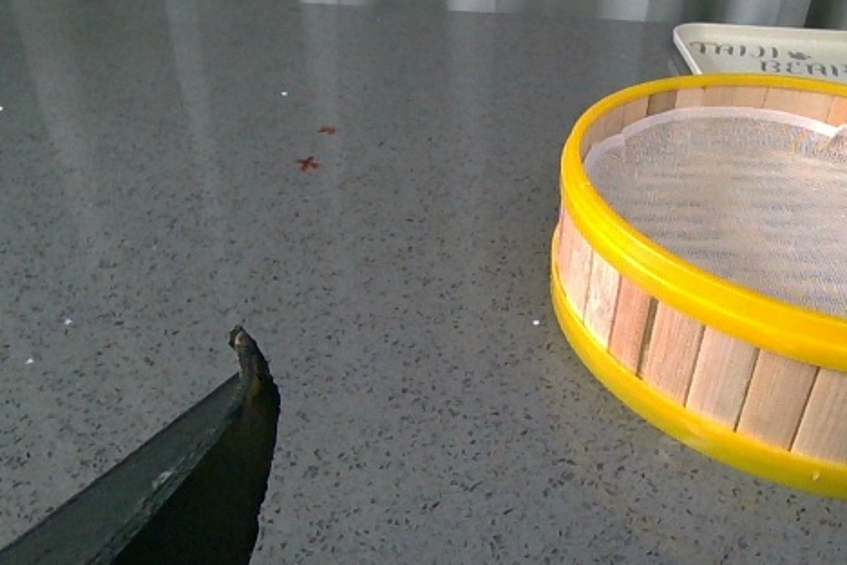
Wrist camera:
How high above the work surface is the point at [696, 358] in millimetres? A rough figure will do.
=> 36 millimeters
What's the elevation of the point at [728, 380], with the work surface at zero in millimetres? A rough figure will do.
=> 33 millimeters
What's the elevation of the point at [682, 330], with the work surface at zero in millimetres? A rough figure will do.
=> 44 millimeters
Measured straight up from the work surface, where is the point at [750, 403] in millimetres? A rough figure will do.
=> 27 millimeters
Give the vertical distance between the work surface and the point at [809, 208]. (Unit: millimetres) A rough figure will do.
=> 29 millimeters
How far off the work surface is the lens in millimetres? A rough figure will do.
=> 187 millimeters
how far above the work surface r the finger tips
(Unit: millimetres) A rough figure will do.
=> 117 millimeters
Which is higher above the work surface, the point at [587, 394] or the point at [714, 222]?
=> the point at [714, 222]
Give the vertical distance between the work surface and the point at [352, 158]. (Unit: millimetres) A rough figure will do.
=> 0 millimeters
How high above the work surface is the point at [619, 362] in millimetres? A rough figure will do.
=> 16 millimeters
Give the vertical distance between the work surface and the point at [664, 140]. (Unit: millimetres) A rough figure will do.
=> 41 millimeters
